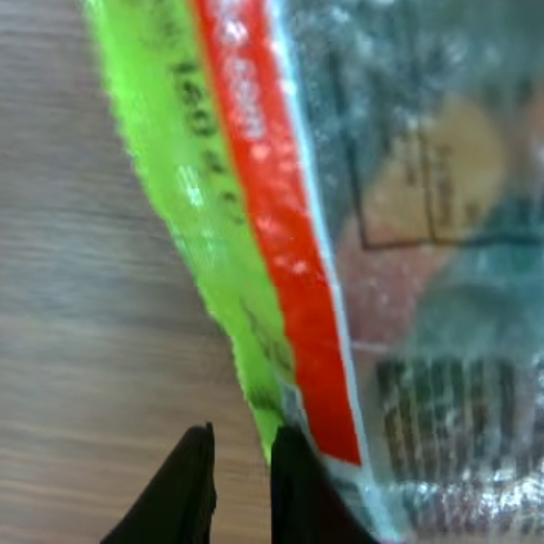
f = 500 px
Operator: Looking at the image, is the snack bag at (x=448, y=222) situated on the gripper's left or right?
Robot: right
